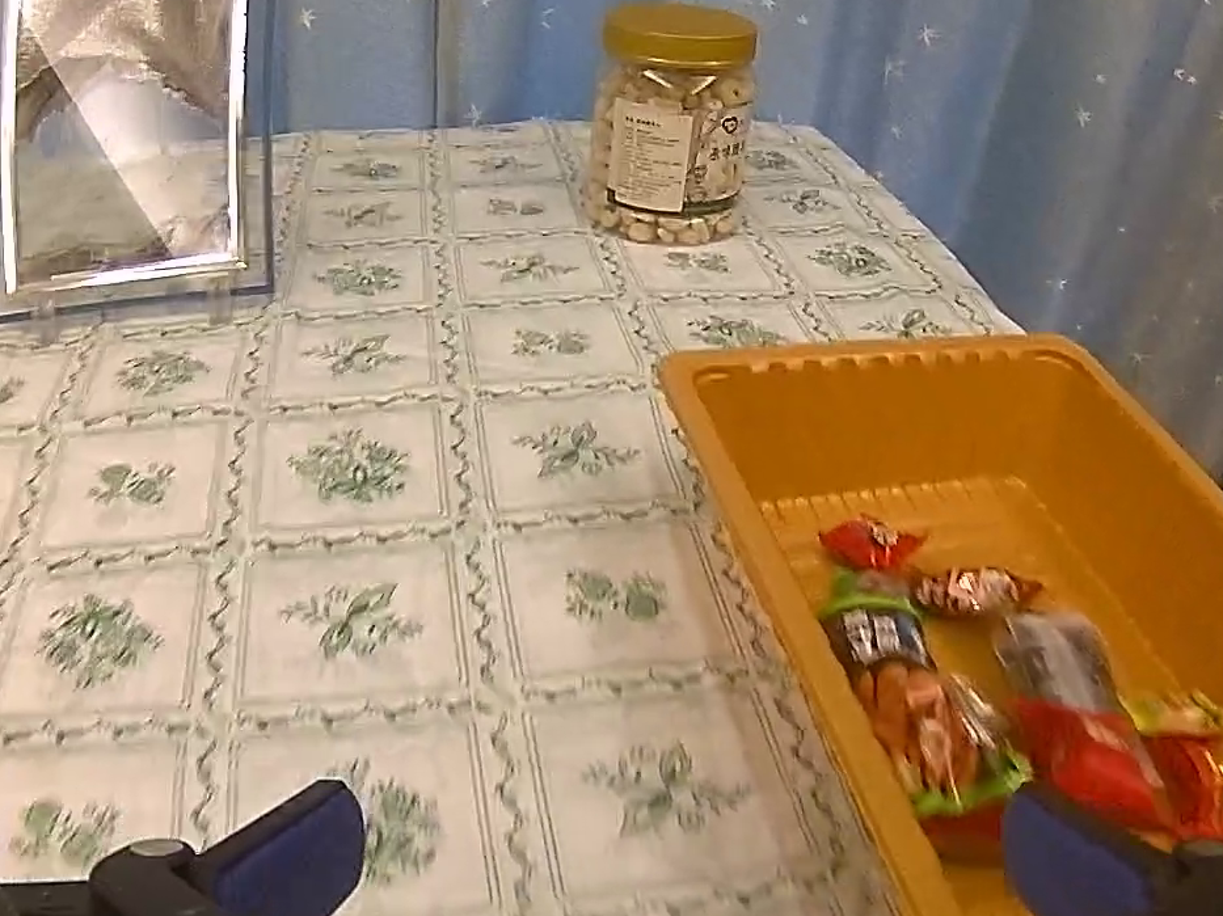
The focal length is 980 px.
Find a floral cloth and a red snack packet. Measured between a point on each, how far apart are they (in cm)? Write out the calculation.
Floral cloth: at (393, 531), depth ≈ 38.0 cm
Red snack packet: at (859, 543), depth ≈ 38.4 cm
Offset across the image ≈ 18.5 cm
Depth offset = 38.4 - 38.0 = 0.4 cm
Distance = √(offset across the image² + depth offset²) = √(18.5² + 0.4²) = 18.5 cm
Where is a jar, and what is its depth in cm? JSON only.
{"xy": [678, 75], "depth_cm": 52.4}
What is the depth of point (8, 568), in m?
0.334
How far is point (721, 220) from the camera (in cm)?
59.2
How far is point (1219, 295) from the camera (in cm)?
114.5
